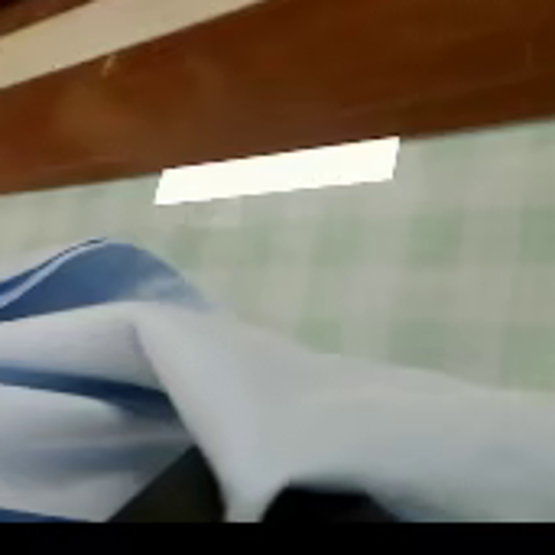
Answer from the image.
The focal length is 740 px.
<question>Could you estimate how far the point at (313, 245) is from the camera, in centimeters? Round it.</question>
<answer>Close to 55cm.</answer>
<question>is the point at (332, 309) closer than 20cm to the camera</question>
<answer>Nope.</answer>
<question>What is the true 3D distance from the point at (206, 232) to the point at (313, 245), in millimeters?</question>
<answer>approx 111mm</answer>
